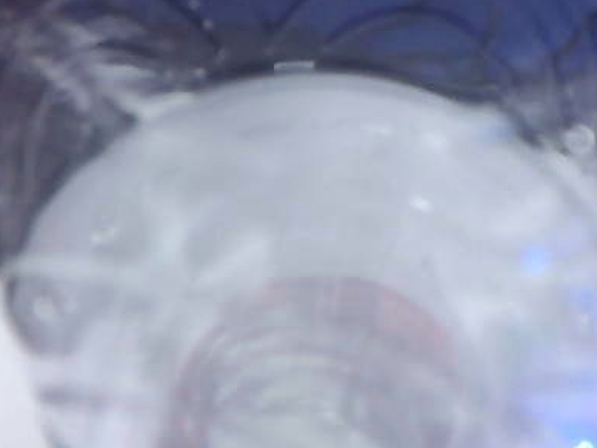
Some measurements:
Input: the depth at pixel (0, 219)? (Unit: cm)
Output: 24.6 cm.
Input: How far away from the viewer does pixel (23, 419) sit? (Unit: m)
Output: 0.194 m.
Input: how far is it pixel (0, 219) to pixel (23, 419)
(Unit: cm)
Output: 7.9 cm.
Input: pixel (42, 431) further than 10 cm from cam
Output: Yes.
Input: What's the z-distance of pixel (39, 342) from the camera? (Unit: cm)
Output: 21.1 cm.
